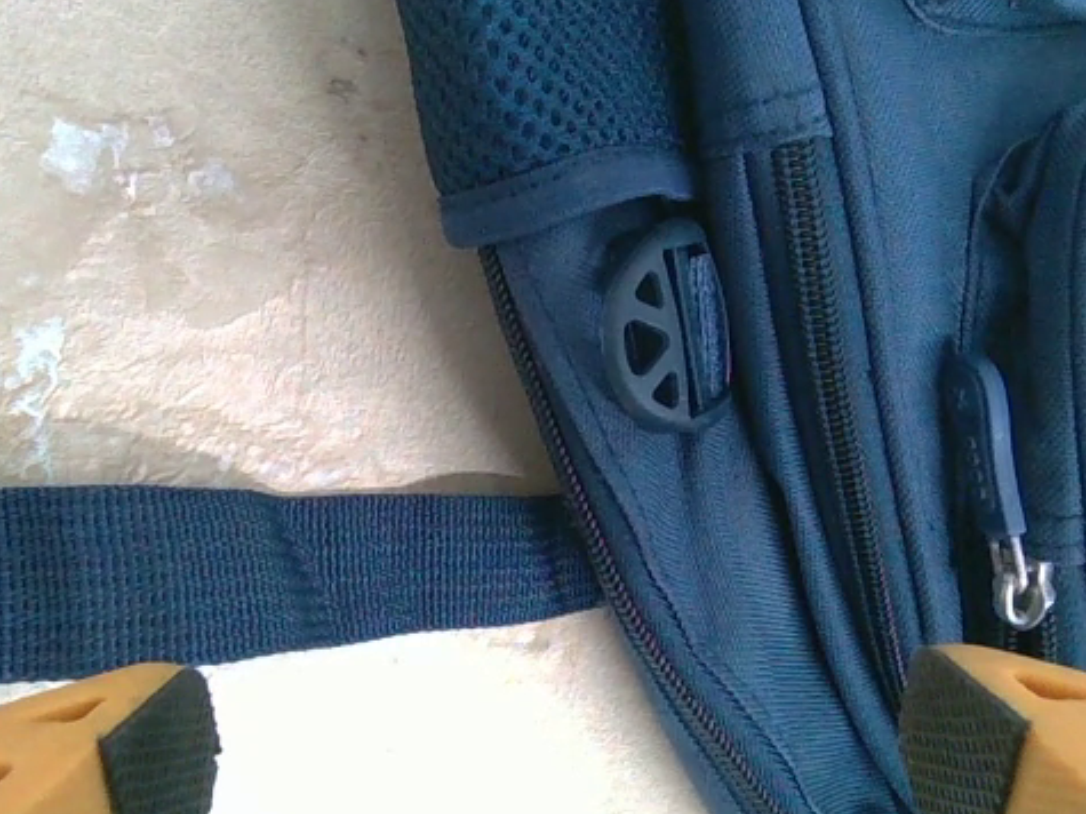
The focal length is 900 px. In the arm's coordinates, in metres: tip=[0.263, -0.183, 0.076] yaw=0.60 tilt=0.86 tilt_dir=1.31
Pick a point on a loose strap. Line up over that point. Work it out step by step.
Loose strap: pixel (165, 579)
Going straight down, the gripper lands at: (305, 615)
Gap right in the image: about -0.022 m
Gap up in the image: about 0.009 m
Image right, in the arm's axes = (cos(yaw), sin(yaw)) = (cos(0.60), sin(0.60)) = (0.825, 0.565)
Image up, in the arm's axes = (-sin(yaw), cos(yaw)) = (-0.565, 0.825)
Move = gap right * image right + gap up * image up = -0.022 * (0.825, 0.565) + 0.009 * (-0.565, 0.825) = (-0.023, -0.005) m
Goal = tip + move = (0.263, -0.183) + (-0.023, -0.005) = (0.240, -0.188) m
Length of the move = sqrt((-0.023)^2 + (-0.005)^2) = 0.024 m
Lined up before the move (within 0.02 m)? 0.024 >= 0.02, so no
